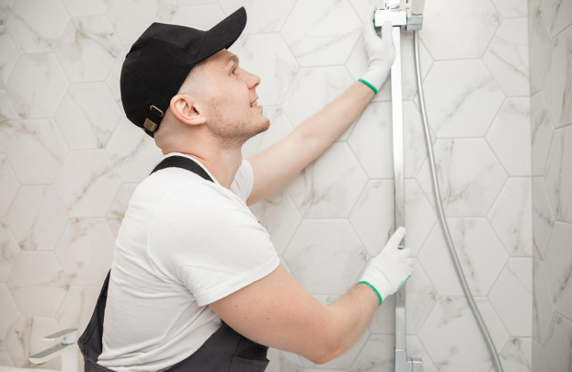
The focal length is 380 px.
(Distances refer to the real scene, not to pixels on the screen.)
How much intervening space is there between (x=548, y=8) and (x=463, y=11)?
0.21m

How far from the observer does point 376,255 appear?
43.1 inches

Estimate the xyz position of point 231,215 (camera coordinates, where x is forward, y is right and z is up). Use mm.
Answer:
(732, -105, -56)

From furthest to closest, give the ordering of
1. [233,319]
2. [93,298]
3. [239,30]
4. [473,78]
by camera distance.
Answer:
[93,298] → [473,78] → [239,30] → [233,319]

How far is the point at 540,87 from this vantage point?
98 cm

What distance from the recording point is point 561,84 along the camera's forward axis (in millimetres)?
881

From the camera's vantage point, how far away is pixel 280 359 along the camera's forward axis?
1183 millimetres

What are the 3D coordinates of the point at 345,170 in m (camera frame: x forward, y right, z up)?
(1.14, 0.18, 0.05)

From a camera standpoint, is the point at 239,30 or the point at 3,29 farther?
the point at 3,29

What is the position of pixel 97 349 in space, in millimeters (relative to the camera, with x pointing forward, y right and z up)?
(906, -449, -389)

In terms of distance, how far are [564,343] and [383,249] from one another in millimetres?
449

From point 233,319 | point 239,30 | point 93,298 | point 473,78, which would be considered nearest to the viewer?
point 233,319

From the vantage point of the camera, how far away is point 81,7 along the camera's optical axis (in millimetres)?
1282

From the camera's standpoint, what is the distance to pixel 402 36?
3.63ft

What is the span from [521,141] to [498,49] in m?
0.27

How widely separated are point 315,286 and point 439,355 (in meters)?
0.40

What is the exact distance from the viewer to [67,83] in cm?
129

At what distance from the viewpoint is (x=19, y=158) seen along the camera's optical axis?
133 cm

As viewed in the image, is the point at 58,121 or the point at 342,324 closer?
the point at 342,324

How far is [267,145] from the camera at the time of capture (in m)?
1.19

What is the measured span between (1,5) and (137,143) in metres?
0.72

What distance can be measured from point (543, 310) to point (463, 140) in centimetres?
49
